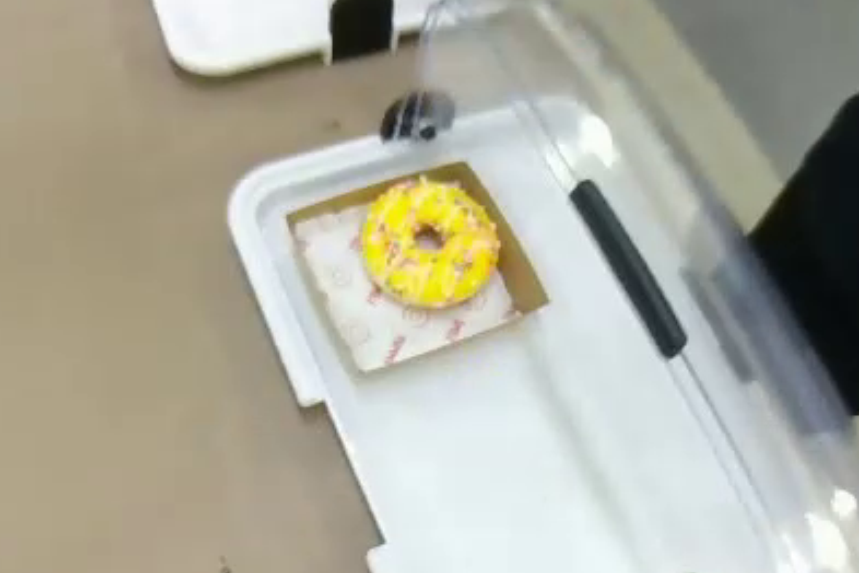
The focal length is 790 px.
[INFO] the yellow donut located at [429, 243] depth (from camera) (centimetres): 54.5
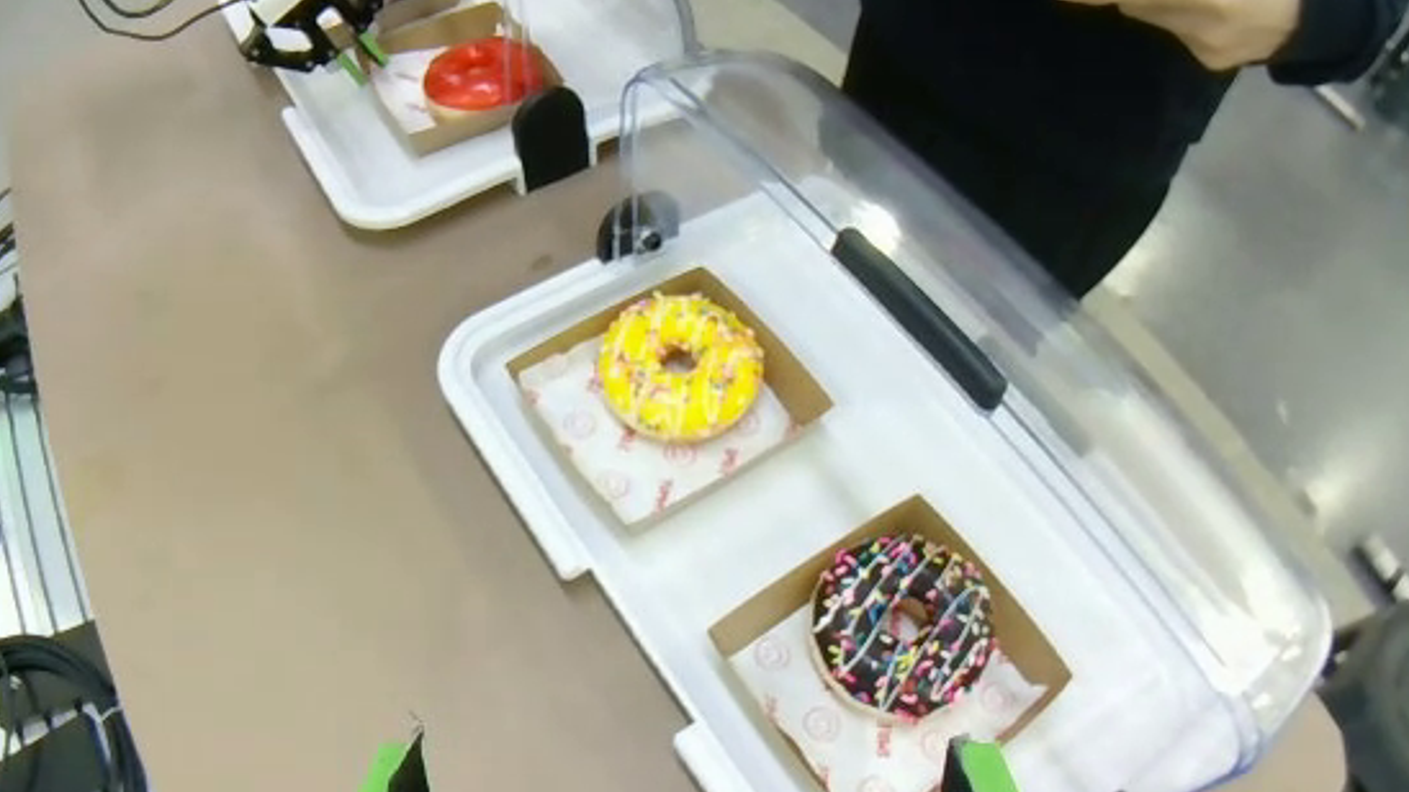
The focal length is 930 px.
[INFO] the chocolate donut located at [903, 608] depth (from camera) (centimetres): 44.8
